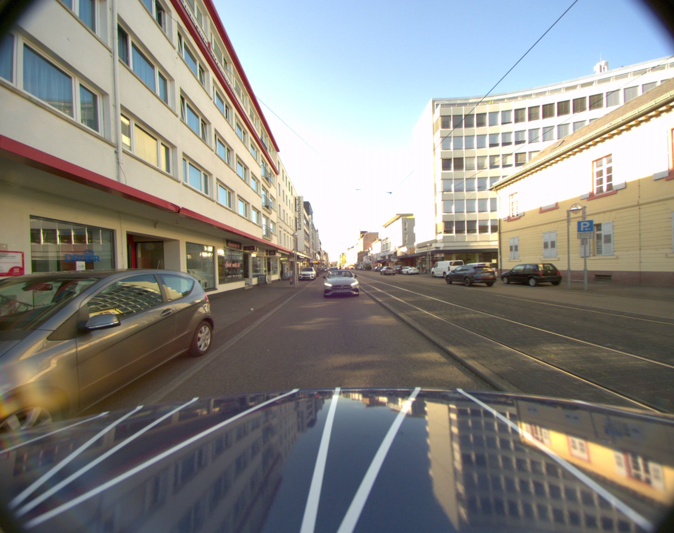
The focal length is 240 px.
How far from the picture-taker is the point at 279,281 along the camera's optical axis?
28291 millimetres

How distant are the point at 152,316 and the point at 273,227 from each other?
24.8 metres

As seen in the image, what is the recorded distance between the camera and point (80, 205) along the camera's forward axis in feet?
19.4

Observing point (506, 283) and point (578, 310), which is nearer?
point (578, 310)

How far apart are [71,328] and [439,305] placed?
367 inches

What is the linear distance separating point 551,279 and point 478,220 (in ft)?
79.8

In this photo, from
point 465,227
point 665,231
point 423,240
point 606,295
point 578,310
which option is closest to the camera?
point 578,310

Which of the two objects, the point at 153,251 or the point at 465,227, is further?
the point at 465,227

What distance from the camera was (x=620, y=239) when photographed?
44.6 ft

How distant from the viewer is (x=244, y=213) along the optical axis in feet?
59.5

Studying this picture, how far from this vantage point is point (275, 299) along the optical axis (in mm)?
13094

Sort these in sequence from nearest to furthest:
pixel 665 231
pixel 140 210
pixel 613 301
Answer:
pixel 140 210, pixel 613 301, pixel 665 231

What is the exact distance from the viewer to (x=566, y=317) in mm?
6643

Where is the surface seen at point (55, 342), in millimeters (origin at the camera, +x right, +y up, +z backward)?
(-2563, -665, -2145)

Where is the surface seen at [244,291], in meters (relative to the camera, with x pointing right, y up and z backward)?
(-6.63, -1.58, -16.71)

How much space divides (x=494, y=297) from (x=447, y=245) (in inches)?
1074

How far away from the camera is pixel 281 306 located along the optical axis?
1038cm

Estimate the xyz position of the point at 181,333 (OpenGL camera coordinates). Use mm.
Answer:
(-2454, -1007, -3707)

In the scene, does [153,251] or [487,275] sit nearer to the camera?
[153,251]

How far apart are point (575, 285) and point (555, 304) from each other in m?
8.41

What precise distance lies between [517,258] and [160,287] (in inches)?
1017

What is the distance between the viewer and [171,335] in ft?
11.3

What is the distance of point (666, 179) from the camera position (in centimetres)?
1166
